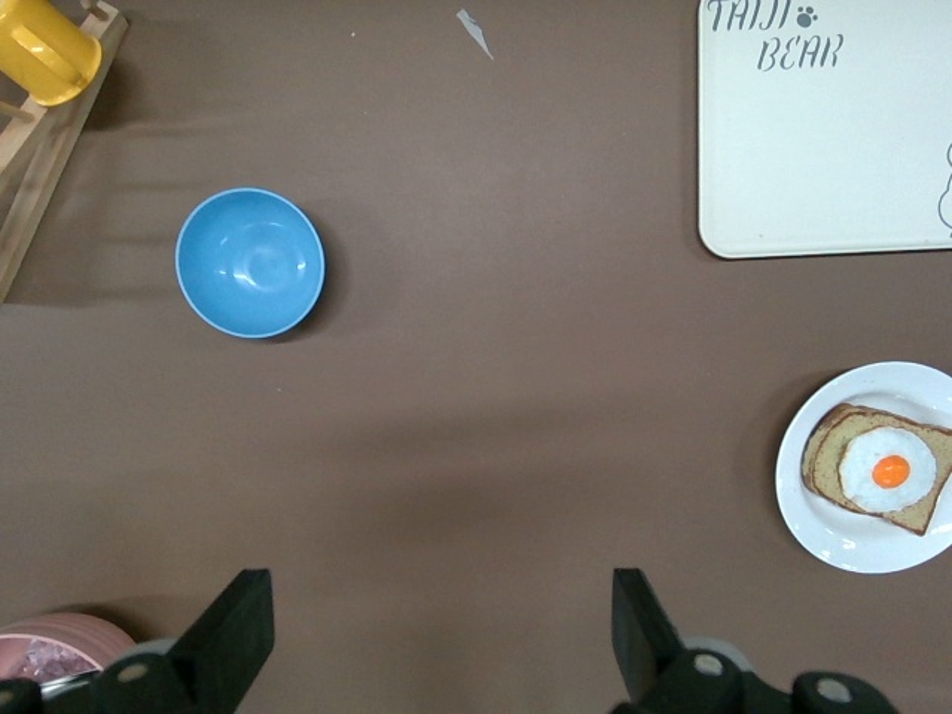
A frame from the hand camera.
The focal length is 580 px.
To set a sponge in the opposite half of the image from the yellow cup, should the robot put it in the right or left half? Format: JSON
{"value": "right"}
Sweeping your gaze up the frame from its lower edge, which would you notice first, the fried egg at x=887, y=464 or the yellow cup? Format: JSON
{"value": "the fried egg"}
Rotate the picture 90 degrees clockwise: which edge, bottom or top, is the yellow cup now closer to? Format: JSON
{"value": "top"}
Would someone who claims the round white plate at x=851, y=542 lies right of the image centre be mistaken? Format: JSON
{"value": "no"}
